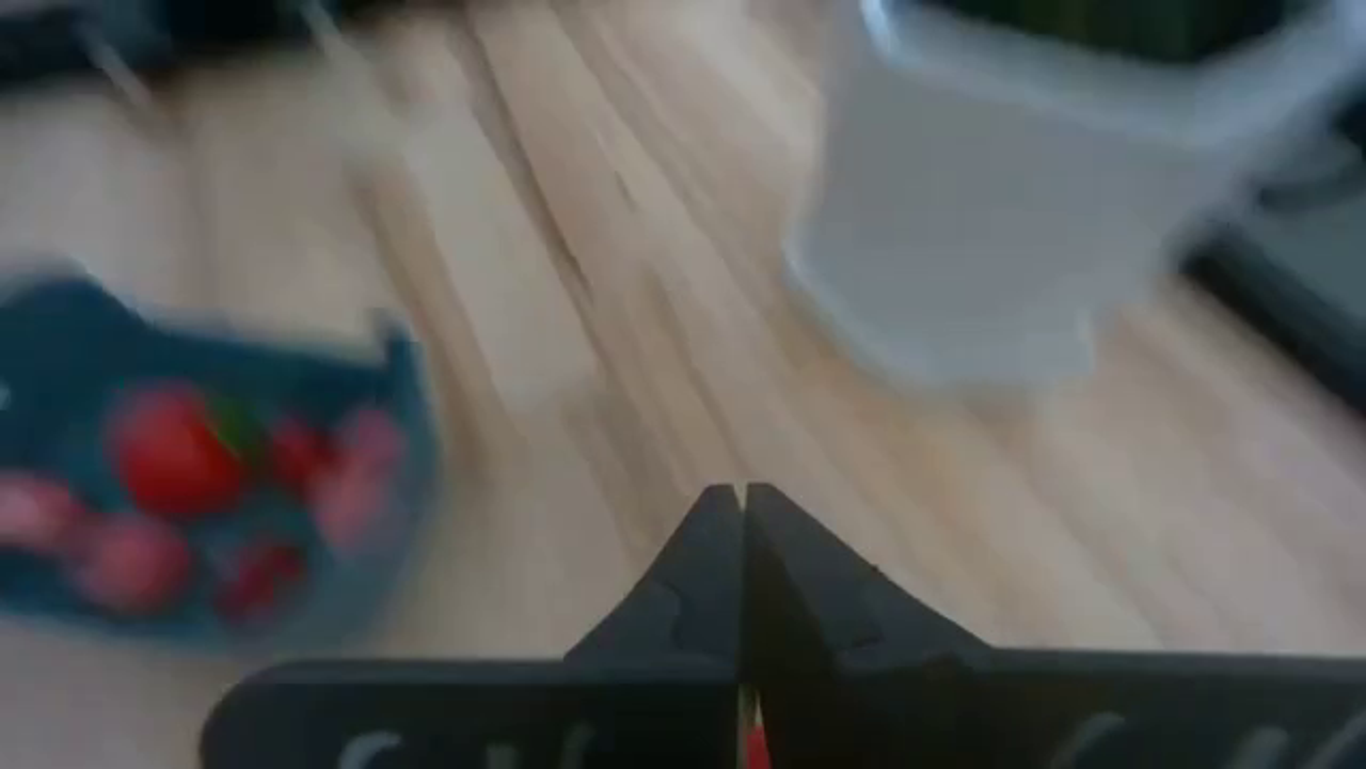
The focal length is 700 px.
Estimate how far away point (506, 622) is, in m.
0.219
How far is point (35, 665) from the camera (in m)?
0.210
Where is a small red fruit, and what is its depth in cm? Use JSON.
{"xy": [131, 567], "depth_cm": 21.1}
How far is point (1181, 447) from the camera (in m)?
0.257
